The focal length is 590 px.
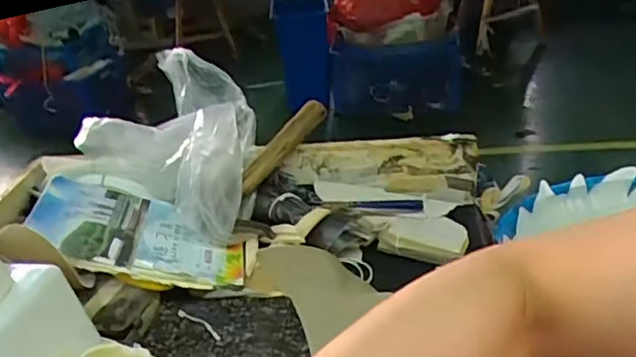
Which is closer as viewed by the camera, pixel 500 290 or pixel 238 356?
pixel 500 290

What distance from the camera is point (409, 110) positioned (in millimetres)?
2479

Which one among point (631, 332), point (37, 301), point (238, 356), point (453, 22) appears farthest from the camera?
point (453, 22)

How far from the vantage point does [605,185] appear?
920mm

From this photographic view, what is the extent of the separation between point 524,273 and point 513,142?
1.846 metres

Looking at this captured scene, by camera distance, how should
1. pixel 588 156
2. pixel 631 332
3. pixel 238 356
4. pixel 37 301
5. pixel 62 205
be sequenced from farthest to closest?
pixel 588 156
pixel 62 205
pixel 238 356
pixel 37 301
pixel 631 332

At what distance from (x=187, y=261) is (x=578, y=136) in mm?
1880

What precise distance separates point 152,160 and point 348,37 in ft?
6.082

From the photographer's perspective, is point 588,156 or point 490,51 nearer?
point 588,156

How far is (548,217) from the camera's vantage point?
92.9cm

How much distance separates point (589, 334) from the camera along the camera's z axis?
0.933ft

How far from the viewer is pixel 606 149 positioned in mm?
2061

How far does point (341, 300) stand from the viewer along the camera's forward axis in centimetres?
55.4

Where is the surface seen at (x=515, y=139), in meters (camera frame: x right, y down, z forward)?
(0.684, -0.136, 2.049)

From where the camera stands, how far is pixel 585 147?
2023mm

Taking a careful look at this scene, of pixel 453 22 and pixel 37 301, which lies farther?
pixel 453 22

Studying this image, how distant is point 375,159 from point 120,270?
303 millimetres

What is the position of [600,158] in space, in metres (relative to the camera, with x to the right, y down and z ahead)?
(0.997, -0.070, 2.086)

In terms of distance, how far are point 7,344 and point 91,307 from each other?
0.392 ft

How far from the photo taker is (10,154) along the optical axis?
252.9 centimetres

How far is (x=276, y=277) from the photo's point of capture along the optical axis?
0.567 meters

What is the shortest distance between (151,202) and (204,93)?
0.453 ft

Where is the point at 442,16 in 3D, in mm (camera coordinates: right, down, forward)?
(478, -619, 2266)
